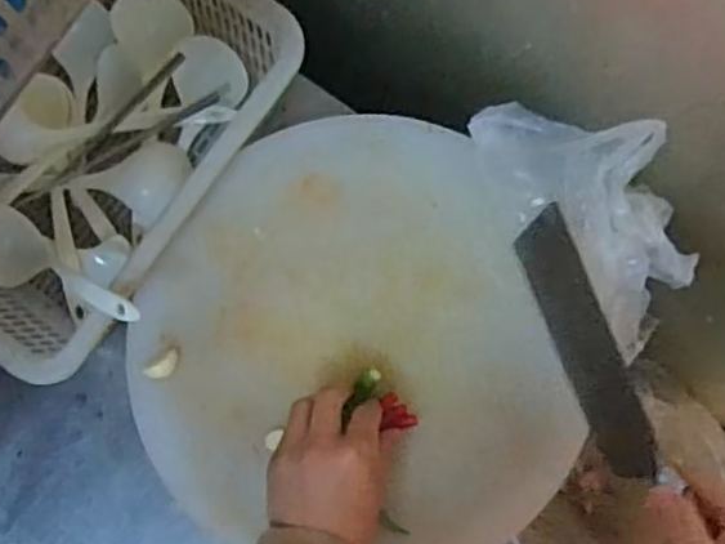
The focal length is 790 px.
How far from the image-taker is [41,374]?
0.60 meters

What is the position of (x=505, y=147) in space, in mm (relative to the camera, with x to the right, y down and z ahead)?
(102, -85, 584)

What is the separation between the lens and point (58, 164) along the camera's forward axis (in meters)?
0.72

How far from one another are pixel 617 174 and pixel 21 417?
532 millimetres

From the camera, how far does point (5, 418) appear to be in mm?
689

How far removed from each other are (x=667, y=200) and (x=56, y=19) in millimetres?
466

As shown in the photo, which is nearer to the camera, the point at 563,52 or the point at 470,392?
the point at 563,52

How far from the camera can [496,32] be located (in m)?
0.59

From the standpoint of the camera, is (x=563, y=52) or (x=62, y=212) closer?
(x=563, y=52)

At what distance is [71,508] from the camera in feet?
2.22

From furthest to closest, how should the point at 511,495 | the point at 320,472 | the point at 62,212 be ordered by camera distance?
1. the point at 62,212
2. the point at 511,495
3. the point at 320,472

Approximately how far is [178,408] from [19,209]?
0.23 meters

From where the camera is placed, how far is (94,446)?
0.68 m

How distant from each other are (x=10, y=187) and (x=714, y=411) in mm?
874

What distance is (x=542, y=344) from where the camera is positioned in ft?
2.00

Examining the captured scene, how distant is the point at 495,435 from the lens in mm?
607

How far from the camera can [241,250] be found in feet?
2.15

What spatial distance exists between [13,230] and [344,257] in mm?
292

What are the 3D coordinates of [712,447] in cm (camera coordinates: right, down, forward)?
(46.5, 23.7, 103.7)

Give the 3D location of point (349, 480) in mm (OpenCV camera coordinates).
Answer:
(-9, 141, 518)

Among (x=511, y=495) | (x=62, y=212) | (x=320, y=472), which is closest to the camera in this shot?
(x=320, y=472)

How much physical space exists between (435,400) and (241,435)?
0.16 meters
